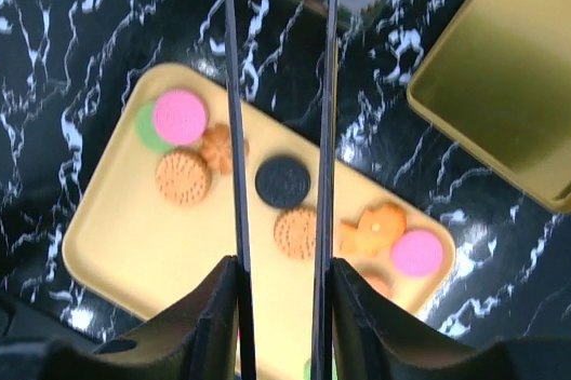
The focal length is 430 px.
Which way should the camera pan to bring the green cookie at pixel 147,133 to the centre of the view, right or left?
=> Left
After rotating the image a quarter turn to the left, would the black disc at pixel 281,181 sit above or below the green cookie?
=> Above
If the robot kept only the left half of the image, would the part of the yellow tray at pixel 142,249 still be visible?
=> Yes
